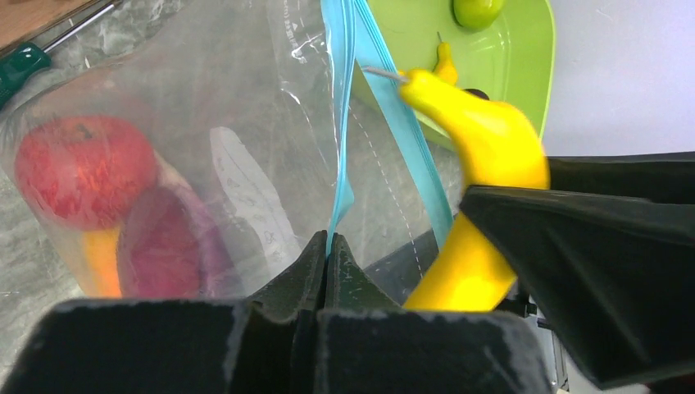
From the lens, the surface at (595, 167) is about 5.4 inches away.
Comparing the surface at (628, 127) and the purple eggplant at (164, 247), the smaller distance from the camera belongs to the purple eggplant at (164, 247).
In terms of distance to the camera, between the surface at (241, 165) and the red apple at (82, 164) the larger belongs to the surface at (241, 165).
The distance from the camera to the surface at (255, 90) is 13.6 inches.
